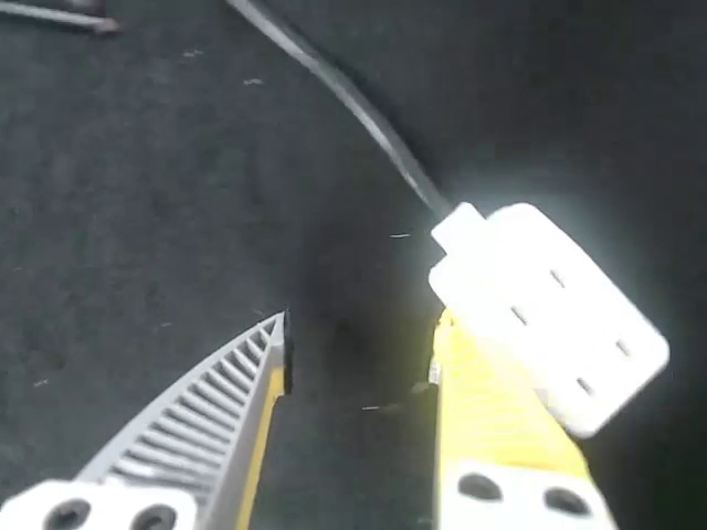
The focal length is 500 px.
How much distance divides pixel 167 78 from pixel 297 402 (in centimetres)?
9.5

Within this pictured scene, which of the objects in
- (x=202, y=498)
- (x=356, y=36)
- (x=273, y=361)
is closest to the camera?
(x=202, y=498)

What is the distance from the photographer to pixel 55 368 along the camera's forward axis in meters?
0.143

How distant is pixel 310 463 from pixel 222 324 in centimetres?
4.5

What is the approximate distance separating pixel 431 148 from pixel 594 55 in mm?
47

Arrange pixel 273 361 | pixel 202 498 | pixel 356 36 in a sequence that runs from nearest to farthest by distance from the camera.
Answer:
pixel 202 498
pixel 273 361
pixel 356 36

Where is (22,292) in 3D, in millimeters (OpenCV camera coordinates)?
(-90, 10, 144)

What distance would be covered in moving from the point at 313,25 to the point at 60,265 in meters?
0.096

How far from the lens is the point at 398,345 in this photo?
135 millimetres

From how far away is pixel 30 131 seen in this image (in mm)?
142

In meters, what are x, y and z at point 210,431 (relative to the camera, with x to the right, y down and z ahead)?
(-0.023, 0.030, 0.088)

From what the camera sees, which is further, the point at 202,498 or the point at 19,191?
the point at 19,191

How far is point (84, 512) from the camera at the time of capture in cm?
7.0

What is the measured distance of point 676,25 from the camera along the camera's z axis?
0.418ft

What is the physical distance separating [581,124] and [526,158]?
16 mm

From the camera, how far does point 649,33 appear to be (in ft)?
0.420

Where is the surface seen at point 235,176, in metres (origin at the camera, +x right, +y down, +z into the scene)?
(-0.028, -0.022, 0.136)

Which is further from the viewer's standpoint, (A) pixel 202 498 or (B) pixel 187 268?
(B) pixel 187 268

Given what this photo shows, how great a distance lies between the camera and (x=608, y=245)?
130 mm

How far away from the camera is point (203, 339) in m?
0.139

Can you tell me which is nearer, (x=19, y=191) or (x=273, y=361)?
(x=273, y=361)

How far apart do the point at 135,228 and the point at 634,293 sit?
13.4cm

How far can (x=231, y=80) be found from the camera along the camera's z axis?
0.445 ft
